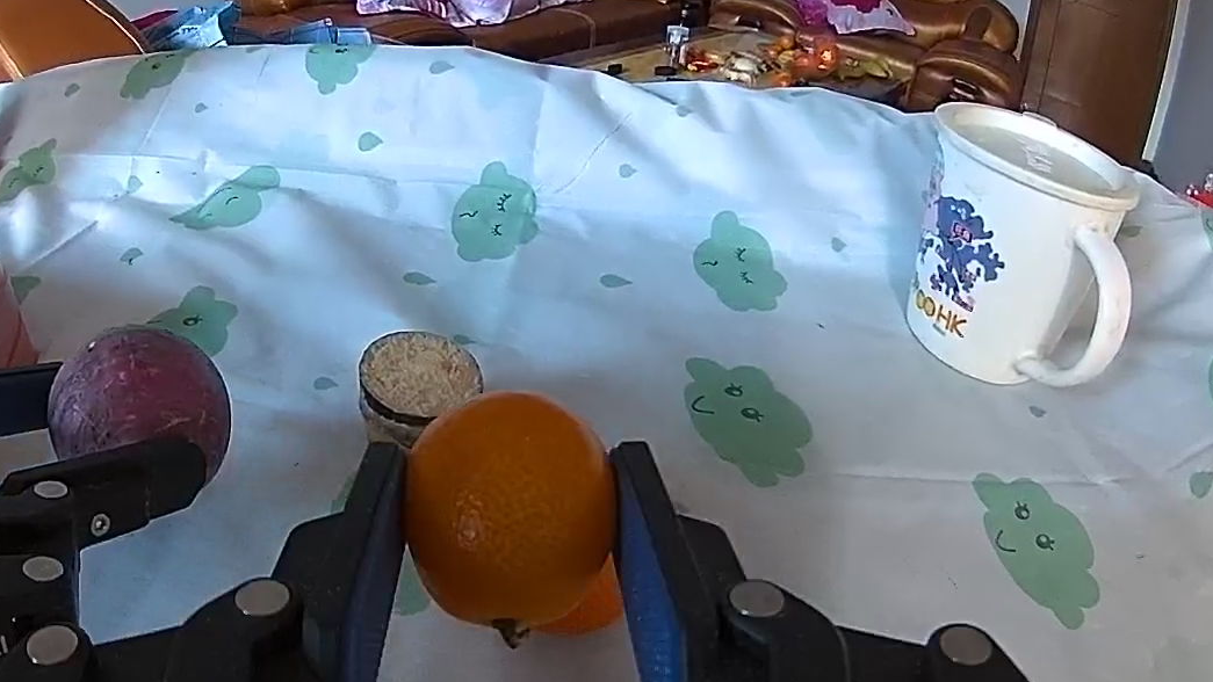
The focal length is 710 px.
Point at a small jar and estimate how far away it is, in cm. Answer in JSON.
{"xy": [412, 377], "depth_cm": 20.0}
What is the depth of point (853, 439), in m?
0.22
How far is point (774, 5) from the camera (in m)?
3.03
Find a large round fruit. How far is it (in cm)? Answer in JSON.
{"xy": [135, 382], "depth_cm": 15.5}
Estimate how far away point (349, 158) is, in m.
0.38
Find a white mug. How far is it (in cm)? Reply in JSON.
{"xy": [1025, 209], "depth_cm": 20.7}
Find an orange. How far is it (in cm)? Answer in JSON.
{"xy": [508, 502], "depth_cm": 10.2}
